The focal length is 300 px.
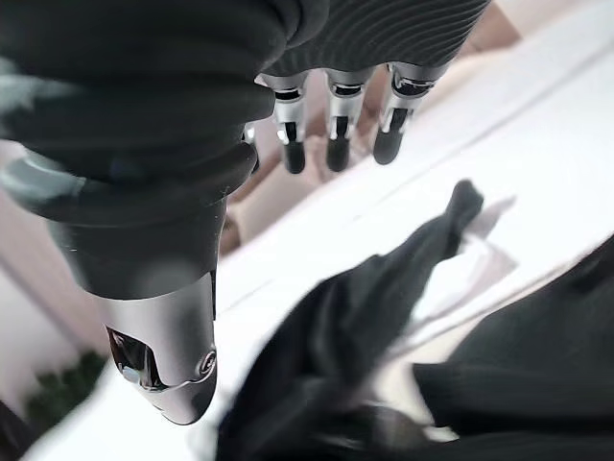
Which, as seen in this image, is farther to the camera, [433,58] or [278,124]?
[278,124]

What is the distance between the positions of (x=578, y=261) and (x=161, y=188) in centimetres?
29.0

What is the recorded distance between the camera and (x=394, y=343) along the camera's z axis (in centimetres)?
26.3

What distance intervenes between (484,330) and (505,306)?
2.6 cm

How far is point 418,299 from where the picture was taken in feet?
0.918

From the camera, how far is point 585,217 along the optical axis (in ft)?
0.838

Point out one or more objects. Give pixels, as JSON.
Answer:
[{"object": "black cloth", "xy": [384, 317]}]

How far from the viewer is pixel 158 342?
0.071 m

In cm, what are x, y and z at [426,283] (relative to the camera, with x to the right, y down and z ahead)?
(12.4, 3.9, 28.8)

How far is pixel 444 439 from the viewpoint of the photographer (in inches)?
7.25

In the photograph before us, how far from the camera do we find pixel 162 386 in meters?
0.079

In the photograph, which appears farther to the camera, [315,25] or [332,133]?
[332,133]

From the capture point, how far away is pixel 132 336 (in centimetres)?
6.9

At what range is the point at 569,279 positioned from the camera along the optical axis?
21.6cm

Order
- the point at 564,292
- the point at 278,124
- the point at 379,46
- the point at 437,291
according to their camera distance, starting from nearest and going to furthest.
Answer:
the point at 379,46 → the point at 278,124 → the point at 564,292 → the point at 437,291

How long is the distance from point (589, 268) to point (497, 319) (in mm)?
71

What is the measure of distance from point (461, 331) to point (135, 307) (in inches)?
9.48

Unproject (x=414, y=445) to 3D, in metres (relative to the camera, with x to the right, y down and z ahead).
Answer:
(0.076, 0.128, 0.192)
